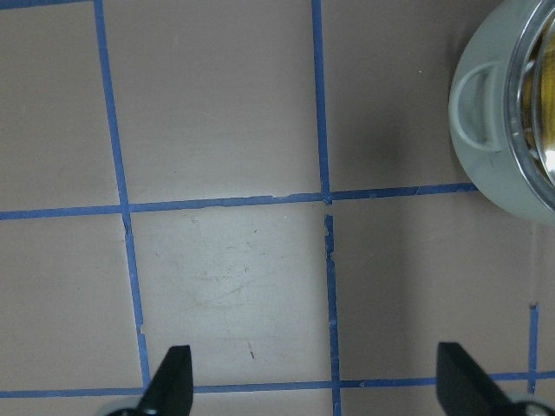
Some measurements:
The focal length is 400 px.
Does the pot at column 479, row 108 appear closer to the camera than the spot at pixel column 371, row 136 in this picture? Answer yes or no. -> yes
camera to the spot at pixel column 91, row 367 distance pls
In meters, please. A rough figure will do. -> 0.51 meters
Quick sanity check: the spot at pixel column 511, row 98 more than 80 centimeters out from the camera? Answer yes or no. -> no
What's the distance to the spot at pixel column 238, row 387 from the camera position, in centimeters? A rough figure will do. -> 51 centimeters
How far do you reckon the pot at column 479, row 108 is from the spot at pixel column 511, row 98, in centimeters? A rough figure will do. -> 3 centimeters
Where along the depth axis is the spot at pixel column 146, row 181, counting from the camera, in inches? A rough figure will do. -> 19 inches
